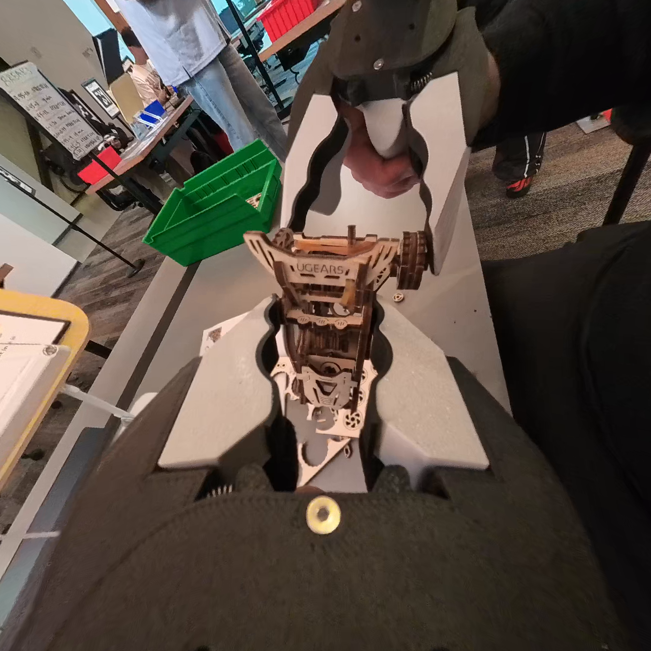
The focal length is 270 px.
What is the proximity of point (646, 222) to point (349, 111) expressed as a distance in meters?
0.322

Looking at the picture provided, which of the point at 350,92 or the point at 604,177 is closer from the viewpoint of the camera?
the point at 350,92

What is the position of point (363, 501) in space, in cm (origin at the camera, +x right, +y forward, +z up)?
(0.7, 5.1, -3.3)

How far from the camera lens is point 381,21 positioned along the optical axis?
152mm

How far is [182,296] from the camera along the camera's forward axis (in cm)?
61.1

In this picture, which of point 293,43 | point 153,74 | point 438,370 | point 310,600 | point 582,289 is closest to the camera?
point 310,600

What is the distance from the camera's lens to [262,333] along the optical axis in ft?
0.336

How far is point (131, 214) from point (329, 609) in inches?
215.85

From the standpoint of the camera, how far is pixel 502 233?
3.660 feet

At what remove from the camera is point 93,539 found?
0.050m

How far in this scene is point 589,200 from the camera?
1.017m

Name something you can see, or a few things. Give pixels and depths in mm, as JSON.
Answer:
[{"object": "wheel", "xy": [414, 259], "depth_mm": 140}, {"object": "brown laser-cut wooden model car", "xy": [327, 317], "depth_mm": 126}, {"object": "green plastic bin", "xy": [215, 218], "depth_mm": 543}, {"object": "grey worktop", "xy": [211, 299], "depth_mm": 548}]

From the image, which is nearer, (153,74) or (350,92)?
(350,92)

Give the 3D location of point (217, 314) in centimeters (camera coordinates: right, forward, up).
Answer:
(-20.1, 50.9, 2.1)

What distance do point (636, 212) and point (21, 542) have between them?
69.18 inches

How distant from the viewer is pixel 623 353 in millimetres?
200

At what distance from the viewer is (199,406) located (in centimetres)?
7.4

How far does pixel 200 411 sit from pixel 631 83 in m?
0.376
